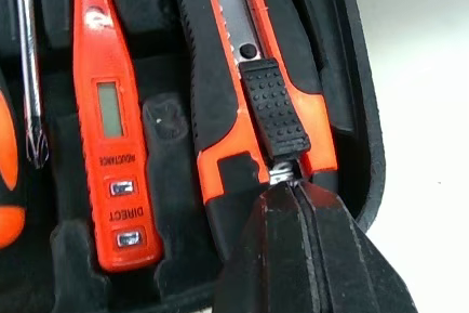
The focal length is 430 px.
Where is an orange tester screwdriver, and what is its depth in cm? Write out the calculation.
Position in the image: (128, 240)
Edges: (76, 96), (135, 86)
Apparent span = √((135 - 76)² + (96 - 86)²) = 60 px
Real span ≈ 1.6 cm
Distance from the camera = focal length × real span / apparent span = 430 × 1.6 / 60 = 11.5 cm
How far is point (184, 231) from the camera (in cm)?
11.2
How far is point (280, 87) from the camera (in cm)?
11.5
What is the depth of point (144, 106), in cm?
12.4
